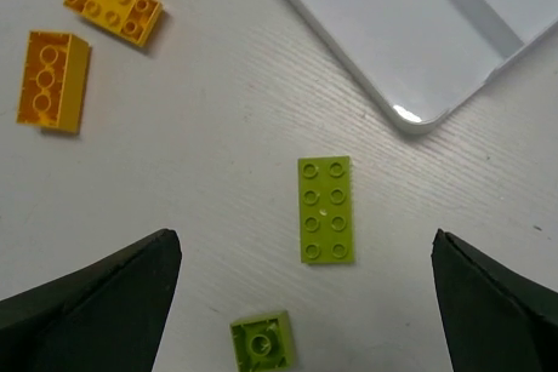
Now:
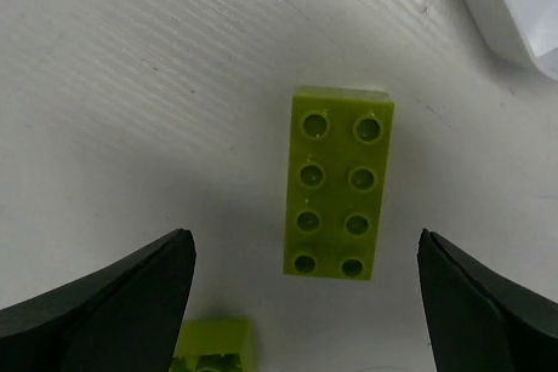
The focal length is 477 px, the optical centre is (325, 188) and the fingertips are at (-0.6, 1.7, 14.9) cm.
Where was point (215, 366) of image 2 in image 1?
[263, 333]
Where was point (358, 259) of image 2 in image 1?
[341, 244]
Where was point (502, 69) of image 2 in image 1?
[409, 139]
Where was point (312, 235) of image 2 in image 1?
[314, 231]
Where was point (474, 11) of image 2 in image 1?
[385, 111]
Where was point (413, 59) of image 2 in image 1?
[361, 140]
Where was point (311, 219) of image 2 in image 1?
[312, 222]
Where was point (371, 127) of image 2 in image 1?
[337, 167]
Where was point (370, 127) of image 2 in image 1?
[337, 167]
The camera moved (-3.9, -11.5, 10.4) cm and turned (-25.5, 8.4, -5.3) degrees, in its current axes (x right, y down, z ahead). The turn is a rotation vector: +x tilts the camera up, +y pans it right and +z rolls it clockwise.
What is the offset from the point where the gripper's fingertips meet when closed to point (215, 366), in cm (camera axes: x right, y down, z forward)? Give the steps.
In image 1: (263, 333)
Lens distortion: small
Corrected for the turn = (263, 333) rotated by (25.5, -8.4, 5.3) degrees = (189, 107)
Disparity in y = 107 - 366 = -259 px
Pixels from centre = 107 - 188 = -81 px
Depth = (focal length * move down - pixels from centre * move ahead) / disparity = (477 * (-11.5) - (-81) * 10.4) / (-259) = (-5485.5 - (-842.4)) / (-259) = -4643.1 / (-259) = 17.9 cm
Right of the camera = (x - centre x) * depth / focal length = (215 - 325) * 17.9 / 477 = -4.1 cm
Down from the camera = (y - centre y) * depth / focal length = (366 - 188) * 17.9 / 477 = 6.7 cm
From the fingertips = (right, down, depth) - fingertips = (-4.1, 6.7, 17.9) - (-0.6, 1.7, 14.9) = (-3.5, 5.0, 3.0) cm
Between the fingers? no
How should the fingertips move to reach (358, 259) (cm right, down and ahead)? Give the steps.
In image 1: (341, 244)
Lens distortion: small
Corrected for the turn = (341, 244) rotated by (25.5, -8.4, 5.3) degrees = (274, 23)
Disparity in y = 23 - 259 = -236 px
Pixels from centre = 23 - 188 = -165 px
Depth = (focal length * move down - pixels from centre * move ahead) / disparity = (477 * (-11.5) - (-165) * 10.4) / (-236) = (-5485.5 - (-1716)) / (-236) = -3769.5 / (-236) = 16.0 cm
Right of the camera = (x - centre x) * depth / focal length = (358 - 325) * 16.0 / 477 = 1.1 cm
Down from the camera = (y - centre y) * depth / focal length = (259 - 188) * 16.0 / 477 = 2.4 cm
From the fingertips = (right, down, depth) - fingertips = (1.1, 2.4, 16.0) - (-0.6, 1.7, 14.9) = (1.7, 0.7, 1.1) cm
Between the fingers? maybe
